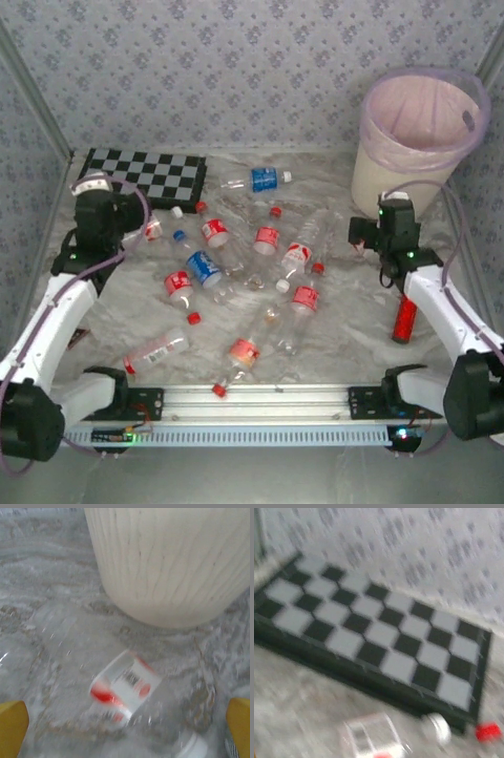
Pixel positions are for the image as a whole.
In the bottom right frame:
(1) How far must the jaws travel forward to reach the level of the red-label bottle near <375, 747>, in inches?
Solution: 5.4 inches.
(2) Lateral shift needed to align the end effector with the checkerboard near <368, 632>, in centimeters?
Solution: 1.9 centimeters to the left.
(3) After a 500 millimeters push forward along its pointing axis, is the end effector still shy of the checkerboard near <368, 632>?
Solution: No.
